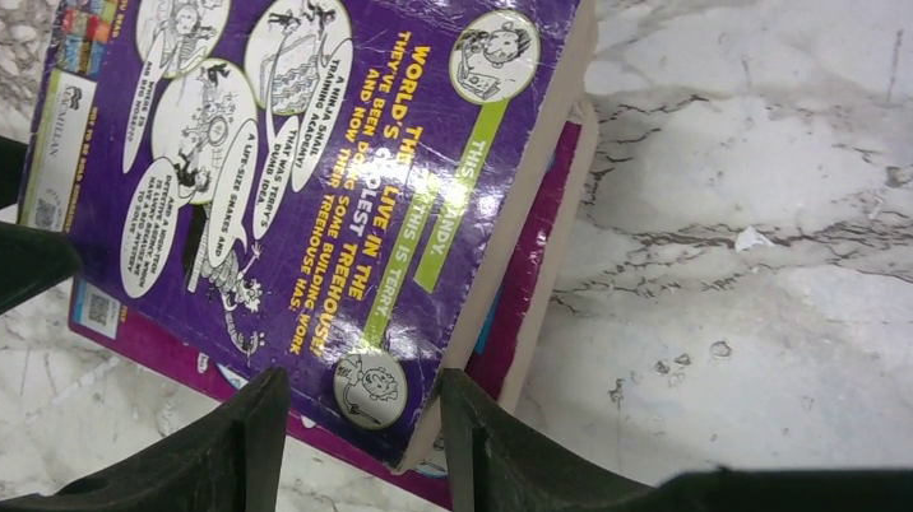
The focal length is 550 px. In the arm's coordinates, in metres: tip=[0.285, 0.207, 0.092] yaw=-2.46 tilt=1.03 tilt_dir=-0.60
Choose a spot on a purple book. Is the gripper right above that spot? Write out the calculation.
Purple book: at (290, 147)
Spot straight below the gripper: (369, 377)
Offset right in the image ≈ -0.023 m
Offset up in the image ≈ 0.068 m
Image right, in the arm's axes = (cos(yaw), sin(yaw)) = (cos(-2.46), sin(-2.46)) = (-0.777, -0.630)
Image up, in the arm's axes = (-sin(yaw), cos(yaw)) = (0.630, -0.777)
Move = offset right × image right + offset up × image up = -0.023 × (-0.777, -0.630) + 0.068 × (0.630, -0.777) = (0.061, -0.038) m
Target = tip + move = (0.285, 0.207) + (0.061, -0.038) = (0.346, 0.169) m
Distance to move = √(0.061² + (-0.038)²) = 0.072 m
Lined up (within 0.02 m)? 0.072 ≥ 0.02, so no
